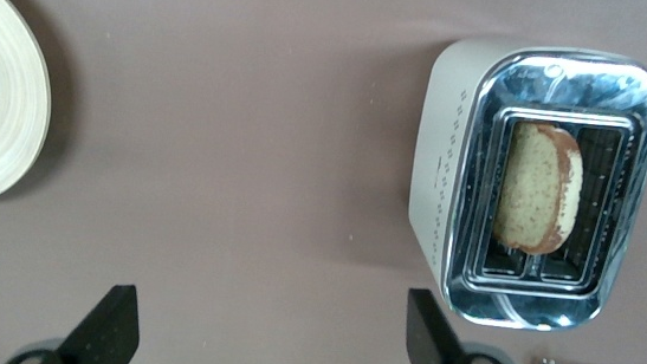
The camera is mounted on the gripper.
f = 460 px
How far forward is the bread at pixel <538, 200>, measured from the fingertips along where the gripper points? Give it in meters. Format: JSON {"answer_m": 0.194}
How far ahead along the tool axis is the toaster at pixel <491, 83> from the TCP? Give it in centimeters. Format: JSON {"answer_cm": 20.2}
